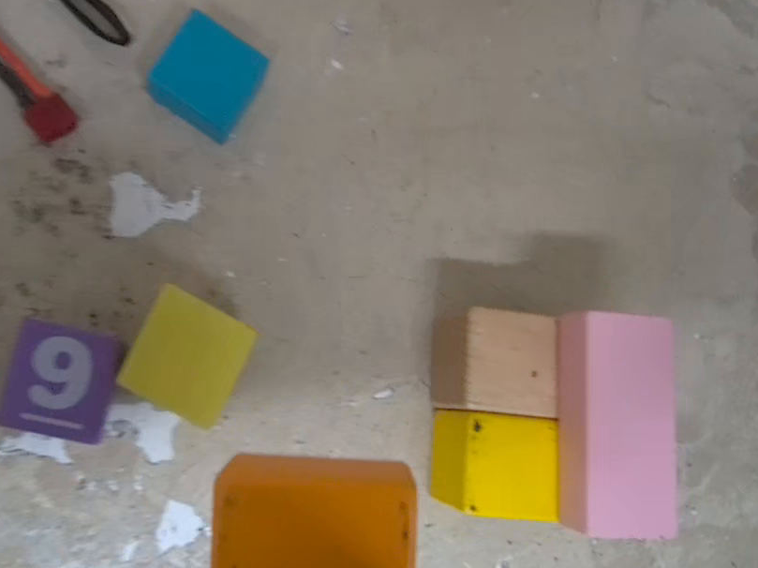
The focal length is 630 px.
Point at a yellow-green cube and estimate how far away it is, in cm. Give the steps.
Pixel: (187, 355)
Opposite edges: (139, 333), (237, 382)
Span in pixels = √((237 − 139)² + (382 − 333)²) = 110 px
Physical span ≈ 3.0 cm
Distance = focal length × physical span / span in pixels = 630 × 3.0 / 110 = 17.2 cm
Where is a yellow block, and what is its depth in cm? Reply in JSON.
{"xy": [495, 465], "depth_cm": 19.0}
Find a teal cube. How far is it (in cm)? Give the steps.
Pixel: (209, 74)
Opposite edges: (166, 49), (249, 104)
Span in pixels = √((249 − 166)² + (104 − 49)²) = 100 px
Physical span ≈ 3.1 cm
Distance = focal length × physical span / span in pixels = 630 × 3.1 / 100 = 19.5 cm
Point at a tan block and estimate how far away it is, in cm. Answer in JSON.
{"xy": [497, 360], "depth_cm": 19.4}
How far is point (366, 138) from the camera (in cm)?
22.9
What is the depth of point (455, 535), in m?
0.215
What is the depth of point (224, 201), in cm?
21.6
